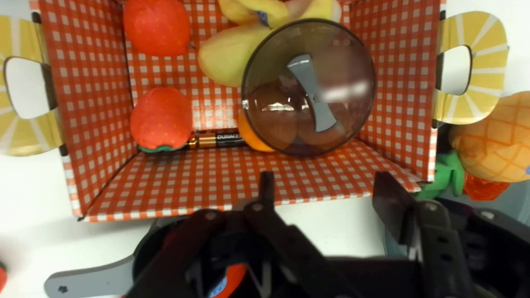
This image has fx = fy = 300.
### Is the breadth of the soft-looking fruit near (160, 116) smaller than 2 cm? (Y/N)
N.

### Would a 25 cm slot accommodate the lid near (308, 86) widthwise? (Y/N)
Y.

